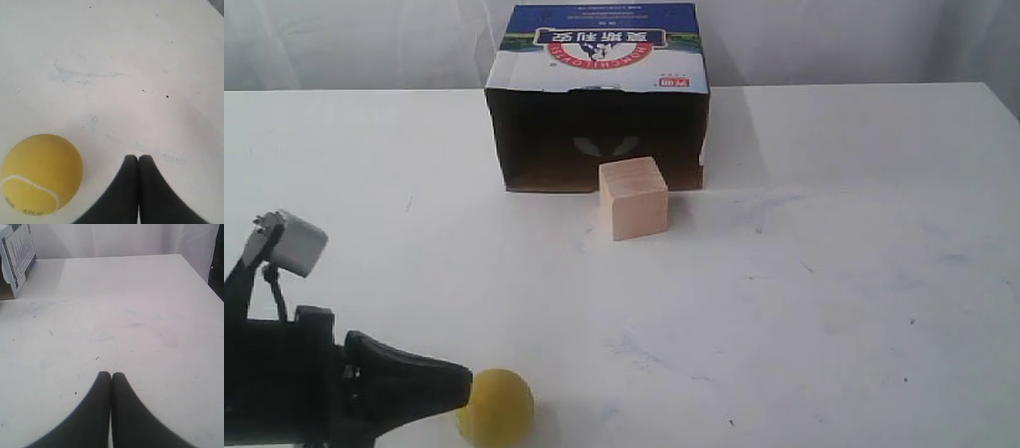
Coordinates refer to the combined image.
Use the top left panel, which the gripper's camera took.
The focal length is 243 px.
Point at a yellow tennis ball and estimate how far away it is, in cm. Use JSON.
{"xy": [41, 174], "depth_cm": 15.7}
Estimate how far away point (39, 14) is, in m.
0.328
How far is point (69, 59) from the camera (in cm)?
30.9
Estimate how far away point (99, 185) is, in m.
0.232
